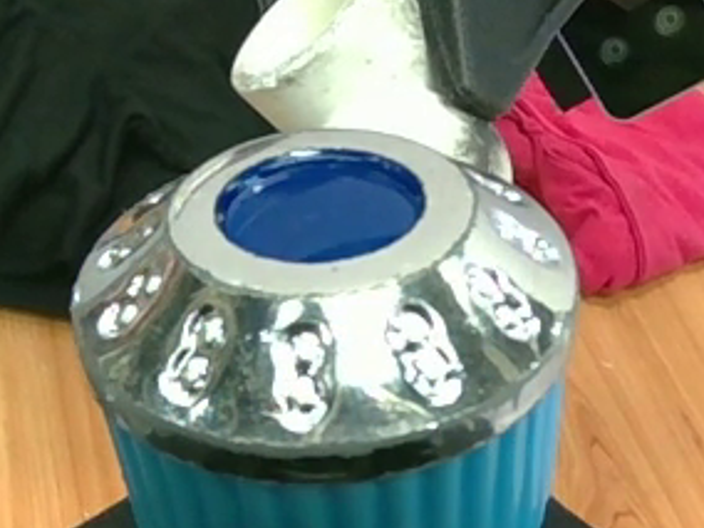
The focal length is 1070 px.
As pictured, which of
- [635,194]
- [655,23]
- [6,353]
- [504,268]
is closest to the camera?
[504,268]

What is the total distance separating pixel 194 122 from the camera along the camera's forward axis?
21.79 inches

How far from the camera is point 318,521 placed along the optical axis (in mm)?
71

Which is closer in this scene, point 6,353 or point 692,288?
point 6,353

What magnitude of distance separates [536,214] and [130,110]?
47.5 centimetres

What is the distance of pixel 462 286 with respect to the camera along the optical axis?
0.072 metres

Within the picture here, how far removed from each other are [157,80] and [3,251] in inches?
5.65

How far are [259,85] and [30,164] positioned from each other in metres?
0.340

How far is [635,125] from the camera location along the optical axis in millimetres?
717

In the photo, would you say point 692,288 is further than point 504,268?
Yes

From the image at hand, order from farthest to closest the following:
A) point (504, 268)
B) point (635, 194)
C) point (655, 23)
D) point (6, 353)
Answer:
point (635, 194) > point (6, 353) > point (655, 23) > point (504, 268)

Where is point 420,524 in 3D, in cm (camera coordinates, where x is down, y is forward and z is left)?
(1.8, 7.3, -0.5)

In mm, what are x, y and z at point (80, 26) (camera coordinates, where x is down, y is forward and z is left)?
(-125, 572, 142)

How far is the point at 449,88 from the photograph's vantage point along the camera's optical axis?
17.6 centimetres

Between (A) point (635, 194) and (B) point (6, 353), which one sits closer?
(B) point (6, 353)

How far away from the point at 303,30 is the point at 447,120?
3.2 cm

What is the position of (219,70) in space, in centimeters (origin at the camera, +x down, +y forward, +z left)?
(-10.5, 58.8, 7.1)

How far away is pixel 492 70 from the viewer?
0.597ft

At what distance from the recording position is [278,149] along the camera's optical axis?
8.5 cm

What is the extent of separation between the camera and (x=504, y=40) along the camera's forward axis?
0.622 feet

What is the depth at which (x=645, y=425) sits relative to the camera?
21.84 inches

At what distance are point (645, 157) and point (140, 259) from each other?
25.22 inches

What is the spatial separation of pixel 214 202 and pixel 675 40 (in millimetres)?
250
